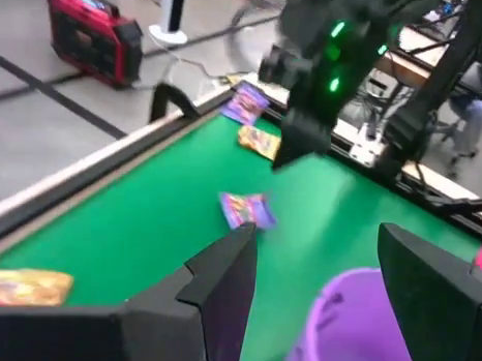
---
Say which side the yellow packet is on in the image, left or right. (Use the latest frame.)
left
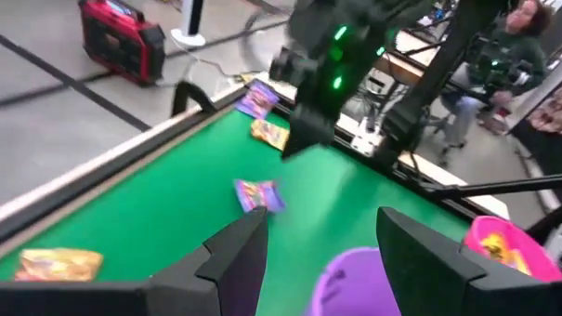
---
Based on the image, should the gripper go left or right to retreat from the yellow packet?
right
